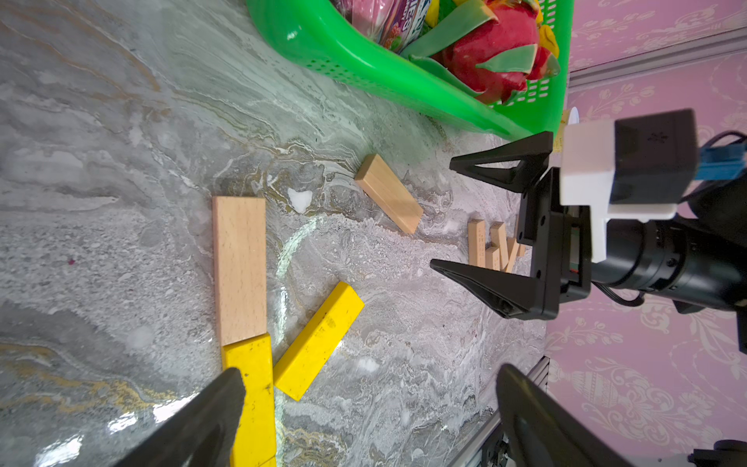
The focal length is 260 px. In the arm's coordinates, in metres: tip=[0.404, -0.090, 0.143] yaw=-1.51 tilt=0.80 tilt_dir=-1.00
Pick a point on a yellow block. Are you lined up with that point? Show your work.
Yellow block: at (309, 351)
Spot straight below the gripper: (260, 293)
Offset right in the picture ~ 0.037 m
Offset up in the picture ~ -0.054 m
Picture right, in the arm's axes = (cos(yaw), sin(yaw)) = (cos(-1.51), sin(-1.51)) = (0.061, -0.998)
Picture up, in the arm's axes = (-sin(yaw), cos(yaw)) = (0.998, 0.061)
Move = offset right * picture right + offset up * picture up = 0.037 * (0.061, -0.998) + (-0.054) * (0.998, 0.061) = (-0.052, -0.040) m
Target = tip + move = (0.404, -0.090) + (-0.052, -0.040) = (0.352, -0.130) m
Distance to move = sqrt((-0.052)**2 + (-0.040)**2) = 0.066 m
Lined up (within 0.02 m)? 0.066 >= 0.02, so no
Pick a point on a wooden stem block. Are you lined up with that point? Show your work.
Wooden stem block: at (476, 227)
Spot straight below the gripper: (260, 293)
Offset right in the picture ~ 0.305 m
Offset up in the picture ~ 0.019 m
Picture right, in the arm's axes = (cos(yaw), sin(yaw)) = (cos(-1.51), sin(-1.51)) = (0.061, -0.998)
Picture up, in the arm's axes = (-sin(yaw), cos(yaw)) = (0.998, 0.061)
Move = offset right * picture right + offset up * picture up = 0.305 * (0.061, -0.998) + 0.019 * (0.998, 0.061) = (0.038, -0.303) m
Target = tip + move = (0.404, -0.090) + (0.038, -0.303) = (0.442, -0.393) m
Distance to move = sqrt(0.038**2 + (-0.303)**2) = 0.305 m
Lined up (within 0.02 m)? 0.305 >= 0.02, so no
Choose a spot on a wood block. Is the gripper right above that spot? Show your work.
Wood block: at (377, 179)
Spot straight below the gripper: (260, 293)
Offset right in the picture ~ 0.110 m
Offset up in the picture ~ 0.076 m
Picture right, in the arm's axes = (cos(yaw), sin(yaw)) = (cos(-1.51), sin(-1.51)) = (0.061, -0.998)
Picture up, in the arm's axes = (-sin(yaw), cos(yaw)) = (0.998, 0.061)
Move = offset right * picture right + offset up * picture up = 0.110 * (0.061, -0.998) + 0.076 * (0.998, 0.061) = (0.083, -0.105) m
Target = tip + move = (0.404, -0.090) + (0.083, -0.105) = (0.487, -0.195) m
Distance to move = sqrt(0.083**2 + (-0.105)**2) = 0.134 m
Lined up (within 0.02 m)? 0.134 >= 0.02, so no
